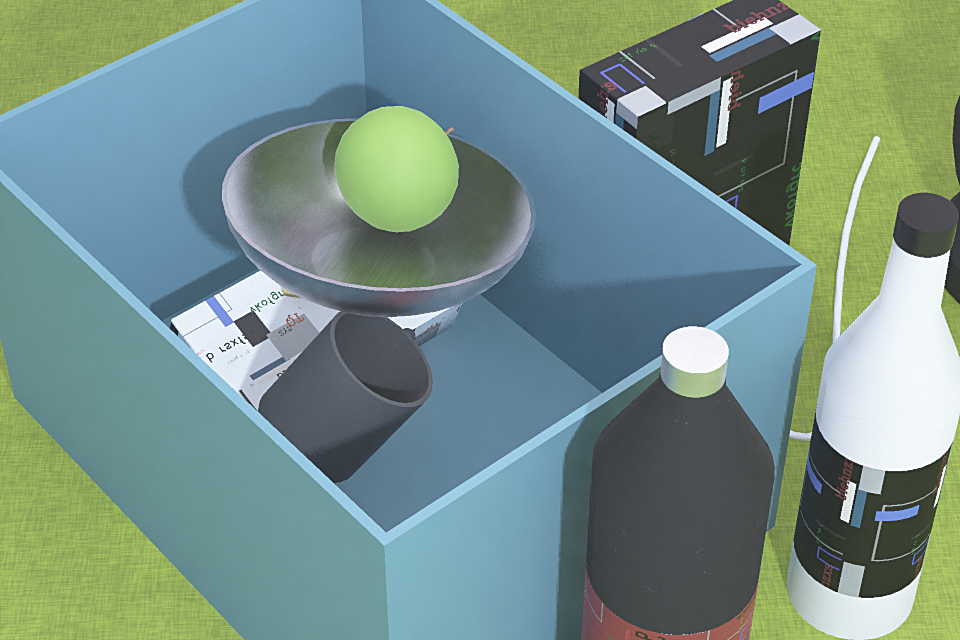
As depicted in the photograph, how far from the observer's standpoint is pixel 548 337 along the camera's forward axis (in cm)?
134.5

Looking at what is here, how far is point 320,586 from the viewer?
1046 millimetres

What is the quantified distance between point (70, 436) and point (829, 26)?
0.712 meters

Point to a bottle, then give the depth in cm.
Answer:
(678, 506), 93.9 cm

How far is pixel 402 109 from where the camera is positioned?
1220mm

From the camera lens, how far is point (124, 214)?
1.292 m

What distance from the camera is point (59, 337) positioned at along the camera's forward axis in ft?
3.907

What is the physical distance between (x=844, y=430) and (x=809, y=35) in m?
0.295

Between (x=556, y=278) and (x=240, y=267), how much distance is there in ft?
0.772

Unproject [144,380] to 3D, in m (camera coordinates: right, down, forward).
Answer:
(-0.184, 0.033, 1.109)

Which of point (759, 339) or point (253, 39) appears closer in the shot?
point (759, 339)

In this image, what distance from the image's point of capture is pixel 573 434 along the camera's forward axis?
101.7 cm

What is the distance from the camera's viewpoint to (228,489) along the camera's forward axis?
108.6 centimetres

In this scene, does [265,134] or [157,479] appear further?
[265,134]

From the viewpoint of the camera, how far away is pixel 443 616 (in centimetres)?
103.0

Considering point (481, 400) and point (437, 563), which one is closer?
point (437, 563)

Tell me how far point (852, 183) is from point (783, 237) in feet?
0.436

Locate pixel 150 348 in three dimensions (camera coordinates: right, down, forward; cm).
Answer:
(-17.6, 1.5, 107.8)
